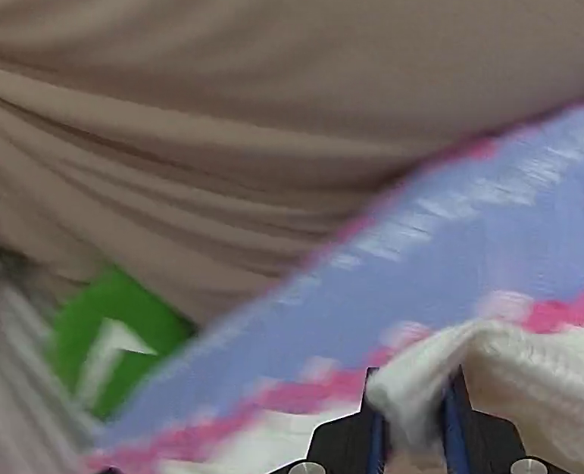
Q1. How far is pixel 51,313 from where the picture was taken (inches)? A rough figure will do.
A1. 39 inches.

Q2. How far is pixel 425,228 from where the picture was taken (inches)? A rough figure will do.
A2. 17 inches.

Q3. How far is pixel 129,57 from where the picture was taken (inches)? A rough figure will do.
A3. 20 inches.

Q4. How far is pixel 149,386 from where the picture was taken (inches)? A rough figure will do.
A4. 30 inches.

